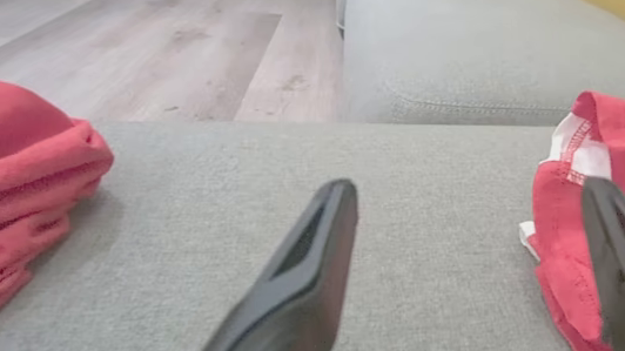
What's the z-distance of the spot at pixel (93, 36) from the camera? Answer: about 6.6 ft
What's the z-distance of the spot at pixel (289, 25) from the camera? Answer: about 7.4 ft
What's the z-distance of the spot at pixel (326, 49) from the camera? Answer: about 6.5 ft
